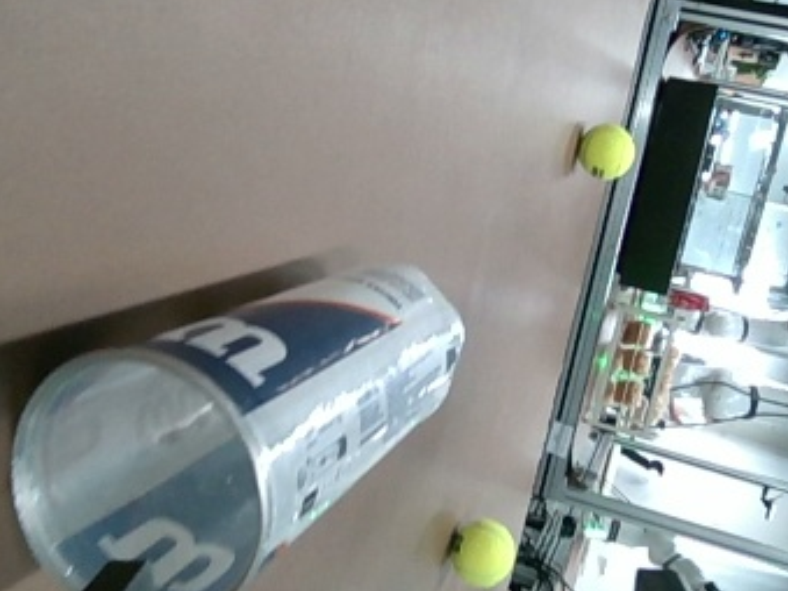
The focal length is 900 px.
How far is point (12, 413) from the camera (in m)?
0.238
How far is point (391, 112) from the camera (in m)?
0.455
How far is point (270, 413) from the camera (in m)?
0.243
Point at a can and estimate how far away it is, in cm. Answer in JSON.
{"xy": [247, 440], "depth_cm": 23.1}
